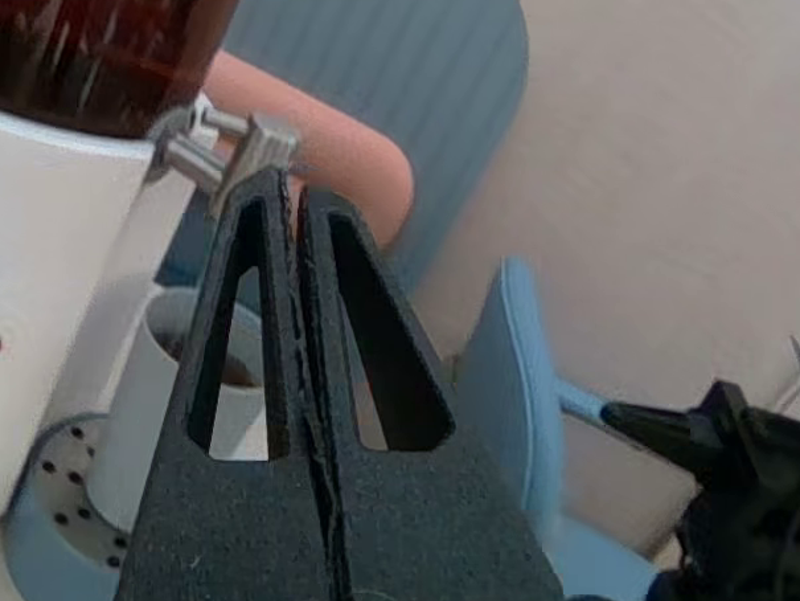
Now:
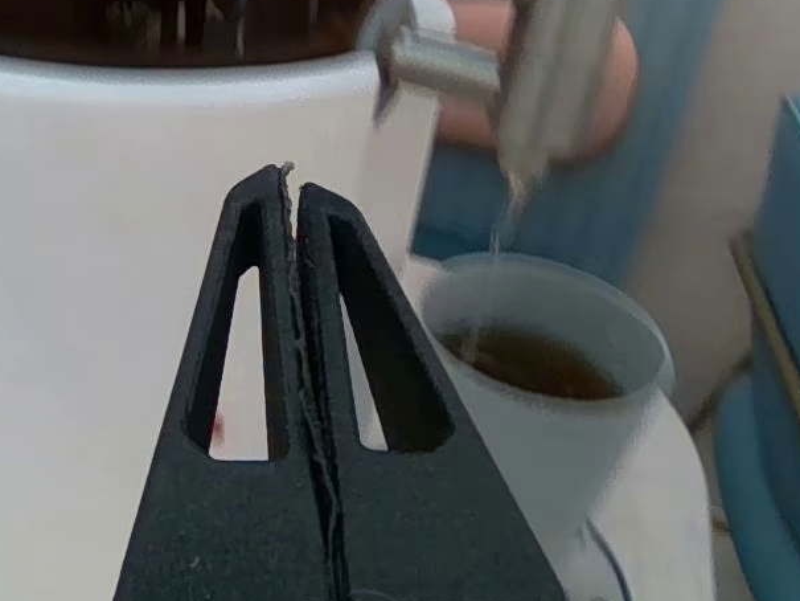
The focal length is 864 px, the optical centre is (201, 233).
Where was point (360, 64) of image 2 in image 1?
[144, 149]
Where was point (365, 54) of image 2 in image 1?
[149, 143]
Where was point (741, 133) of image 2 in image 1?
[475, 277]
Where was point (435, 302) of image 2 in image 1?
[155, 311]
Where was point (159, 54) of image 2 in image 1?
[27, 107]
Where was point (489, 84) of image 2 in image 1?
[217, 183]
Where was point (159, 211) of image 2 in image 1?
[1, 198]
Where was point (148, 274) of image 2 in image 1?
out of view
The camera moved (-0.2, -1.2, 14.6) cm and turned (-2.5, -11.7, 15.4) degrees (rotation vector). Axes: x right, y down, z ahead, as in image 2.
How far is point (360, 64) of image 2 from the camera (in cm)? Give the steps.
In image 1: (144, 149)
Lens distortion: small
Corrected for the turn = (144, 149) rotated by (2.5, 11.7, -15.4) degrees = (294, 105)
Shift in x = 294 - 360 = -66 px
Pixels from centre = 294 - 201 = 93 px
Depth = (focal length * move right - pixels from centre * move ahead) / shift = (864 * (-0.2) - 93 * 14.6) / (-66) = (-172.8 - 1357.8) / (-66) = -1530.6 / (-66) = 23.2 cm
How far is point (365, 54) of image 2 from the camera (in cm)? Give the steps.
In image 1: (149, 143)
Lens distortion: small
Corrected for the turn = (149, 143) rotated by (2.5, 11.7, -15.4) degrees = (297, 98)
Shift in x = 297 - 365 = -68 px
Pixels from centre = 297 - 201 = 96 px
Depth = (focal length * move right - pixels from centre * move ahead) / shift = (864 * (-0.2) - 96 * 14.6) / (-68) = (-172.8 - 1401.6) / (-68) = -1574.4 / (-68) = 23.2 cm
